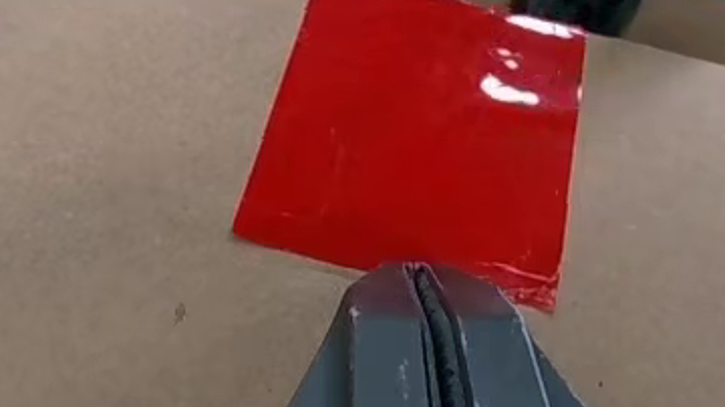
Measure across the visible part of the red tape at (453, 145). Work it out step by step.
True size ≈ 4.5 cm
Opposite edges: (274, 98), (570, 176)
Size in pixels = √((570 - 274)² + (176 - 98)²) = 306 px
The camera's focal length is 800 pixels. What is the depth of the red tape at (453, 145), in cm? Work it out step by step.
Distance = focal length × true size / size in pixels = 800 × 4.5 / 306 = 11.8 cm
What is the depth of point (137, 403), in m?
0.10
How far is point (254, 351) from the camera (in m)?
0.10
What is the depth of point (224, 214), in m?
0.11
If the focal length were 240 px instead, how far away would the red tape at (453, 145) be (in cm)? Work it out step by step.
Distance = focal length × true size / size in pixels = 240 × 4.5 / 306 = 3.5 cm
